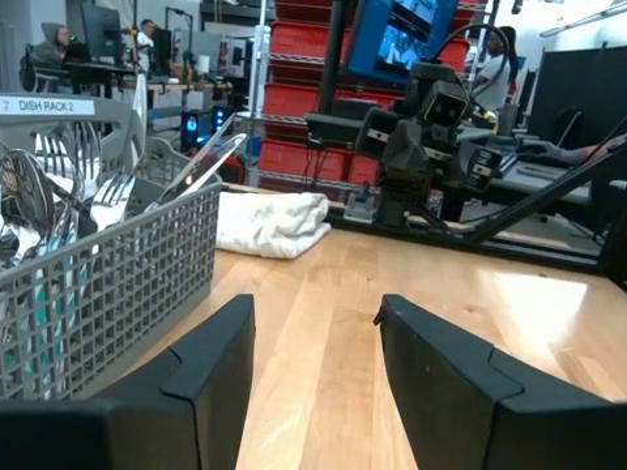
> So how far is pixel (561, 252) from pixel (106, 367), in centimetres?
Looks like 79 centimetres.
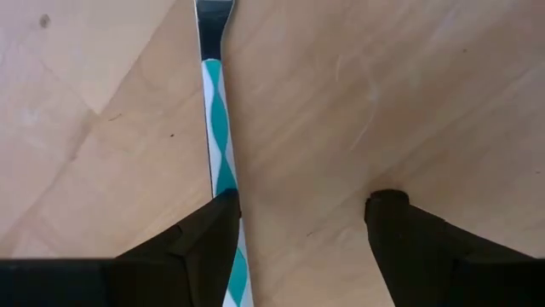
> So how far is pixel (457, 239) from pixel (379, 151), in centimetres?
Looks like 3 centimetres.
